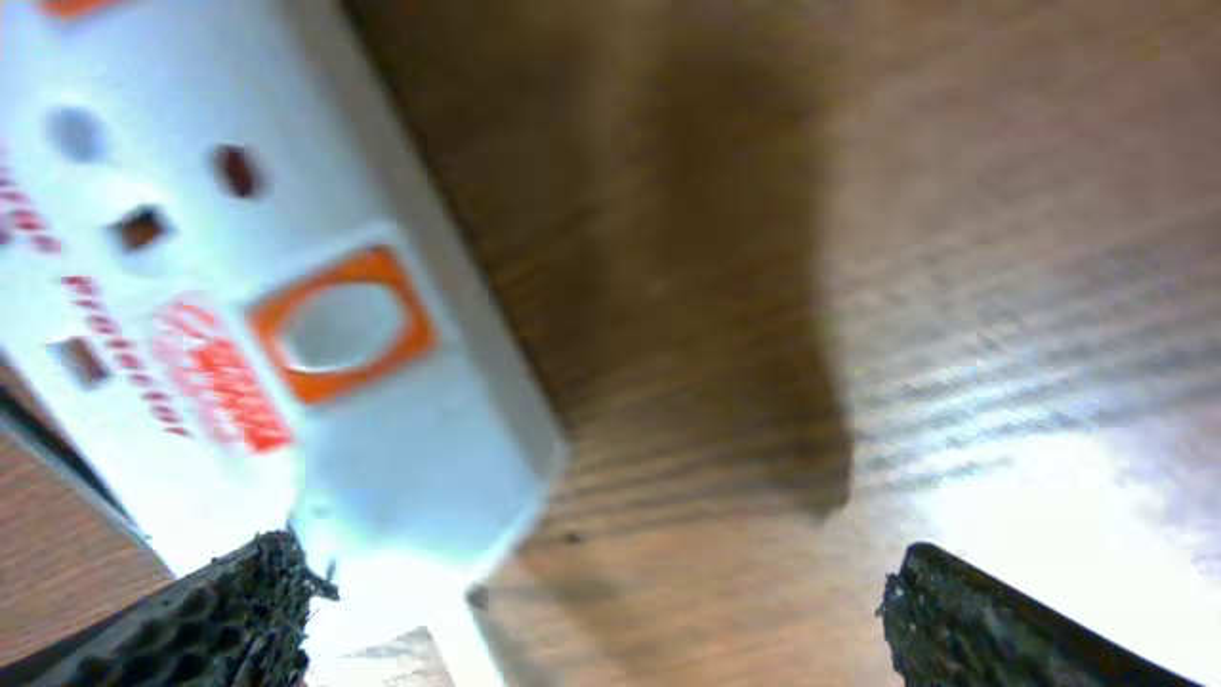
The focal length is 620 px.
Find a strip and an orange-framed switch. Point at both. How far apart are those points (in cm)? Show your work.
Strip: at (247, 287), depth ≈ 8.0 cm
Orange-framed switch: at (332, 329), depth ≈ 8.2 cm
Difference in the image plane ≈ 1.2 cm
Depth difference = 8.2 - 8.0 = 0.2 cm
Total distance = √(difference in the image plane² + depth difference²) = √(1.2² + 0.2²) = 1.2 cm
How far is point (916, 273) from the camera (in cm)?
9.3
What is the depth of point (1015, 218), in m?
0.088
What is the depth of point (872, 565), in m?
0.110
